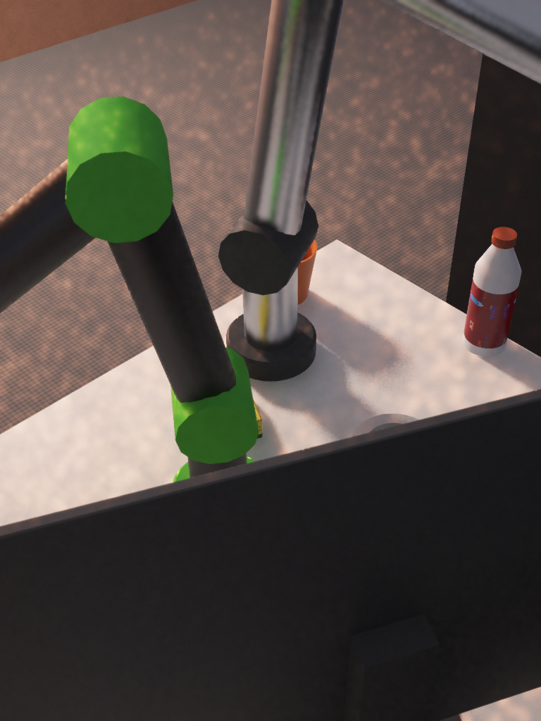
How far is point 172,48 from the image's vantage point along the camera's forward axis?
3441 millimetres

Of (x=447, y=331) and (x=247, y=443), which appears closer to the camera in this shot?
(x=247, y=443)

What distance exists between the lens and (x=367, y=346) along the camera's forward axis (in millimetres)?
1264

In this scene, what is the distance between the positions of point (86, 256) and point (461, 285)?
111.3 cm

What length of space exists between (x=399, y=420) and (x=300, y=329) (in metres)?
0.201

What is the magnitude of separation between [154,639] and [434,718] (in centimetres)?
32.4

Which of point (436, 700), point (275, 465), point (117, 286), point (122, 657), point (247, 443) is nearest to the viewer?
point (275, 465)

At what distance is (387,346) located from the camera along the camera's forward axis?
126.3cm

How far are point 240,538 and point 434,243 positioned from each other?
2.073m

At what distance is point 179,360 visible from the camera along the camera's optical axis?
864mm

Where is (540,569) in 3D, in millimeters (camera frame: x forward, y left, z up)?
(652, -193, -149)

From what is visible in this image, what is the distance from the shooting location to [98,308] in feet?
7.567

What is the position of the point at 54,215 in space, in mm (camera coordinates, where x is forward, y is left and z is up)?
(741, 176, 118)

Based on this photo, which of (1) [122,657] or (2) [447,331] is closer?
(1) [122,657]

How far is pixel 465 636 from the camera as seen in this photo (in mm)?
685

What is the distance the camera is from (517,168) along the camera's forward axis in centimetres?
155.8

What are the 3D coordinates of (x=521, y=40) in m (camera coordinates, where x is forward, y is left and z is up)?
(0.838, -0.231, 0.294)

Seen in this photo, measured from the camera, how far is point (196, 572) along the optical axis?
524mm

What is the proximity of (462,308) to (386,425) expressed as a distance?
764 millimetres

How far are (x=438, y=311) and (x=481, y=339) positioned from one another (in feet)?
0.354

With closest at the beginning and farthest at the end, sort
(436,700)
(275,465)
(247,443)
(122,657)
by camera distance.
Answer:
1. (275,465)
2. (122,657)
3. (436,700)
4. (247,443)

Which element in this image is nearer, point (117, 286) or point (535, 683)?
point (535, 683)

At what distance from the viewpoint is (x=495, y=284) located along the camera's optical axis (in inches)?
45.72
